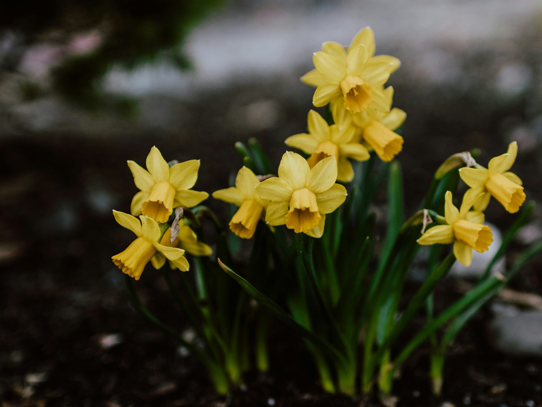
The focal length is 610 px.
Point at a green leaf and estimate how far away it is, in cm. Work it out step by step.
Pixel: (280, 312)
Endpoints: (216, 259), (342, 359)
Apparent size = √((342 − 216)² + (359 − 259)²) = 161 px
Physical size ≈ 8.7 cm
Depth = focal length × physical size / apparent size = 610 × 8.7 / 161 = 33.0 cm
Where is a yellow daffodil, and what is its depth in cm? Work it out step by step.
Pixel: (351, 73)
Endpoints: (304, 82), (399, 61)
Apparent size = √((399 − 304)² + (82 − 61)²) = 97 px
Physical size ≈ 4.8 cm
Depth = focal length × physical size / apparent size = 610 × 4.8 / 97 = 30.2 cm
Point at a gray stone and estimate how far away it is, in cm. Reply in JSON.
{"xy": [538, 333], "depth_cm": 43.1}
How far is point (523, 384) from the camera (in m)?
0.414
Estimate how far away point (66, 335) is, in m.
0.490
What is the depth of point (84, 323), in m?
0.502
